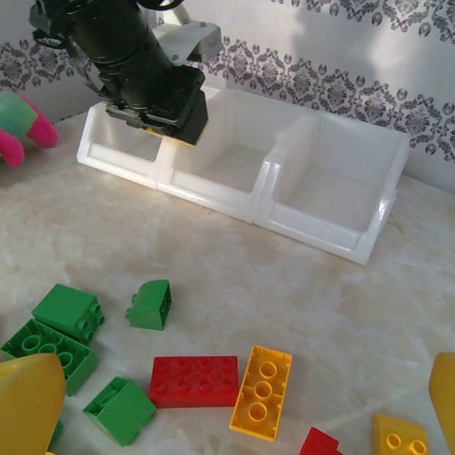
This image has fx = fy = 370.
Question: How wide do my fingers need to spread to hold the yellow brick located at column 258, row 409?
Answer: 3.2cm.

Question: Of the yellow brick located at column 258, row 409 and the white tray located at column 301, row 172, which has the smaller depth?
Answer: The yellow brick.

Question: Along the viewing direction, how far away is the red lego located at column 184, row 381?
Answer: 26.9cm.

